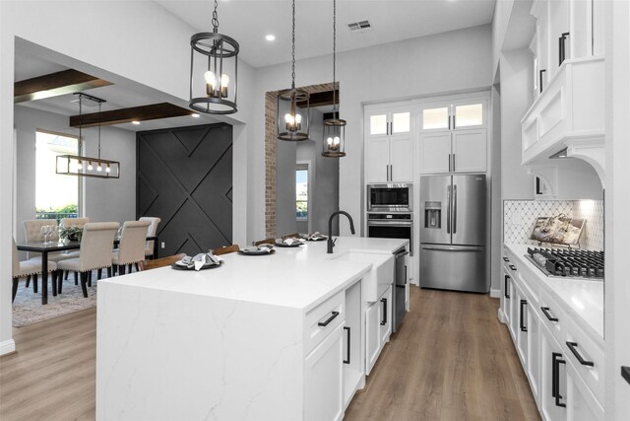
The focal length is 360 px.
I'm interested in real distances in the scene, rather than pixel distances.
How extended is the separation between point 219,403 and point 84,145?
7572 mm

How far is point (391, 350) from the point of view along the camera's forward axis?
294 centimetres

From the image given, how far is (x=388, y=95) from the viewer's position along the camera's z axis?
5.29m

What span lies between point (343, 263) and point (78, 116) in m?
6.93

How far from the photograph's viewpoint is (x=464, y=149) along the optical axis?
4969mm

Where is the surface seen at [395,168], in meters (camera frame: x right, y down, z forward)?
(1.21, -0.64, 5.38)

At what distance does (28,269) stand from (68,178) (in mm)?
3299

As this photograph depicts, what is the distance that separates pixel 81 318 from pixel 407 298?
11.4 feet

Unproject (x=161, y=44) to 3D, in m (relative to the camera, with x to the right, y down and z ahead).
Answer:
(-1.81, -1.96, 4.21)

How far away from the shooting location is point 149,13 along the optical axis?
4.04 metres

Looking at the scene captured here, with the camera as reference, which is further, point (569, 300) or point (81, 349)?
point (81, 349)

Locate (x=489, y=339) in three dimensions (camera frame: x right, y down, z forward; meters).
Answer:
(1.56, 1.15, 3.18)

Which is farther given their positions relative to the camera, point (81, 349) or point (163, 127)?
point (163, 127)

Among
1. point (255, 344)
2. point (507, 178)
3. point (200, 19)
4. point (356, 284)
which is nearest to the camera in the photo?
point (255, 344)

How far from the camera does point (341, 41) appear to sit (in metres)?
5.17

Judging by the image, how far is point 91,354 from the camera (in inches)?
113

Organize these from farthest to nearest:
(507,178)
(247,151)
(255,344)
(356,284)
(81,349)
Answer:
(247,151), (507,178), (81,349), (356,284), (255,344)

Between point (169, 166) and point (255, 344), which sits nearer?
point (255, 344)

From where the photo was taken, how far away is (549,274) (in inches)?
74.4

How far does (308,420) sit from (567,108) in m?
1.73

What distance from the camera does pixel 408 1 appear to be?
13.7 ft

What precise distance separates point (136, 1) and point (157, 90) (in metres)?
0.92

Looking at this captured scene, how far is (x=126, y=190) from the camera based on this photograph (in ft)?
27.1
